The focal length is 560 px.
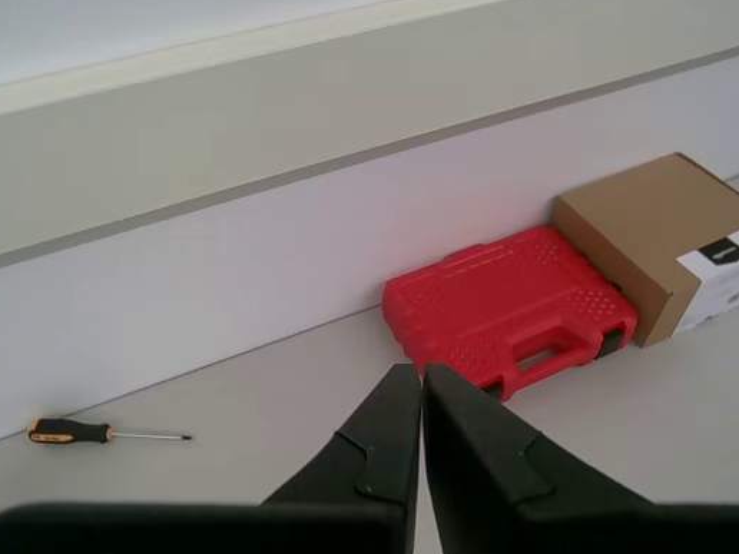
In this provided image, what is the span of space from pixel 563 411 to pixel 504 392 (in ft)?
0.224

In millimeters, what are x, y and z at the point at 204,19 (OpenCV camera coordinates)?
(-102, -159, 346)

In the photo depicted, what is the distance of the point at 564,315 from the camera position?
1.942 feet

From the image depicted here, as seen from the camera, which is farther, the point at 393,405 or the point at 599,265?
the point at 599,265

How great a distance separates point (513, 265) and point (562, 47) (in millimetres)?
243

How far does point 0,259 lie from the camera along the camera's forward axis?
0.393 metres

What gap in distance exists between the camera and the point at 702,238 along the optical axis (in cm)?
60.8

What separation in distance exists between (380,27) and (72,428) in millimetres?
443

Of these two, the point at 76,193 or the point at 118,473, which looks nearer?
the point at 76,193

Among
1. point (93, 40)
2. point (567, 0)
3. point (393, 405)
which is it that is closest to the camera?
point (393, 405)

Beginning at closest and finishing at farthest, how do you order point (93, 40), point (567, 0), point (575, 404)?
1. point (93, 40)
2. point (567, 0)
3. point (575, 404)

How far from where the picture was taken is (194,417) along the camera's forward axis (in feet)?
1.813

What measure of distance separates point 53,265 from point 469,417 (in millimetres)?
426

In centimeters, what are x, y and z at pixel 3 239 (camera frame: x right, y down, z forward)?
(-23.3, -2.4, 35.0)

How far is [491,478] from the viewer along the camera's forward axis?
0.062 m

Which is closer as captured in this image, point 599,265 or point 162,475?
point 162,475

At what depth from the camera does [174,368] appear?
569 millimetres

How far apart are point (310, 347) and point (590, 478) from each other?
559 mm

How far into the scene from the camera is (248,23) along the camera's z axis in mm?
360

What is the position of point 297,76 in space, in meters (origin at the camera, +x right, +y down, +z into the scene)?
(-0.047, -0.131, 0.369)

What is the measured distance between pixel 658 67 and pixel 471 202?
21.5 cm

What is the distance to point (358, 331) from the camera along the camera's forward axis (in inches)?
24.63

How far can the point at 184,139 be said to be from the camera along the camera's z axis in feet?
1.184
